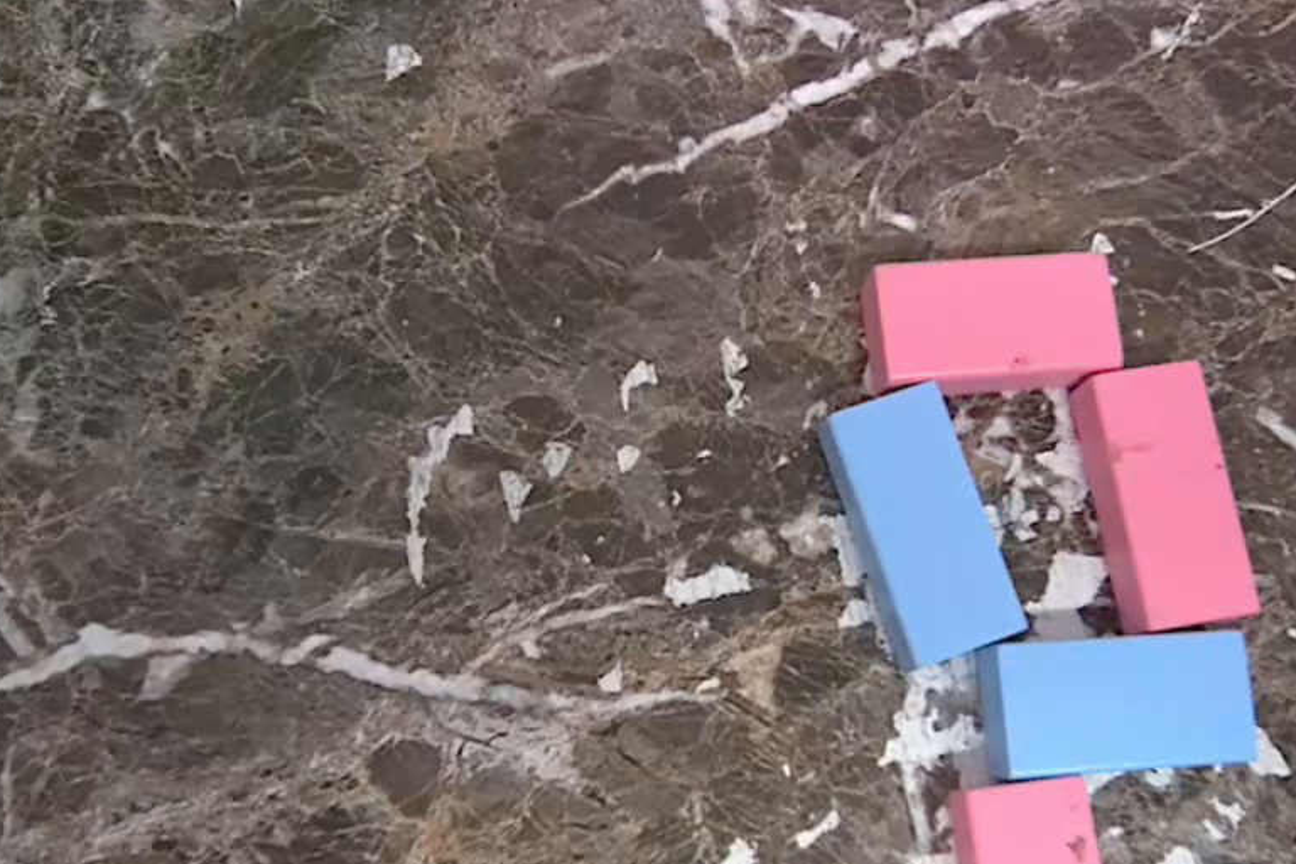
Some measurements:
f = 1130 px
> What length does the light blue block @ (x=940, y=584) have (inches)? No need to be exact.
Roughly 2 inches
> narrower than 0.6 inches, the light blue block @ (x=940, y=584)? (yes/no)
No
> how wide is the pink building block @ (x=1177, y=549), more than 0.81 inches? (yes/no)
Yes
